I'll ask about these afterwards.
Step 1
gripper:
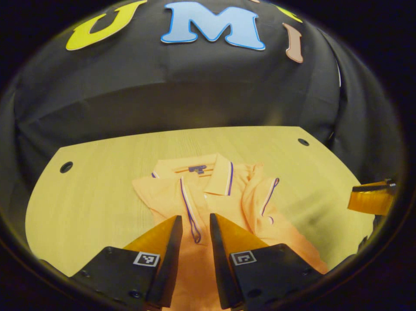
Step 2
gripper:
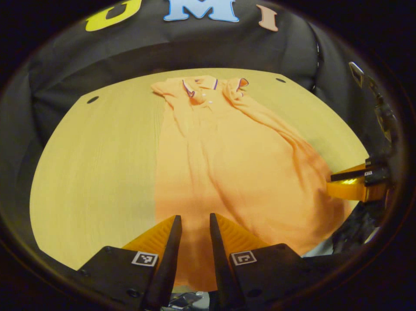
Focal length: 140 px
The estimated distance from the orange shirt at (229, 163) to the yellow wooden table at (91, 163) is 0.254m.
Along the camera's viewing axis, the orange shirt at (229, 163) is 0.207m out.
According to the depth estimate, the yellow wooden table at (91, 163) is 0.194m from the camera.
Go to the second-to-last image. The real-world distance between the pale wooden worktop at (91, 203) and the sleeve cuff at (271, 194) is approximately 0.345m.
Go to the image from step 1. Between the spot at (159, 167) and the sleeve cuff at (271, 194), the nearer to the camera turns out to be the sleeve cuff at (271, 194).
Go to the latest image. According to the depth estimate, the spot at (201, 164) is 0.206m from the camera.
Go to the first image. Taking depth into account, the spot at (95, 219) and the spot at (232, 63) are 0.623m apart.
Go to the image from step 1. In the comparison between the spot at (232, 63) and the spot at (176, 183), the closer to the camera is the spot at (176, 183).
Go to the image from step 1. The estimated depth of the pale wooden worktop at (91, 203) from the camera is 0.190m.
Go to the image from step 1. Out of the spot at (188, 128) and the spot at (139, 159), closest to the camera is the spot at (139, 159).
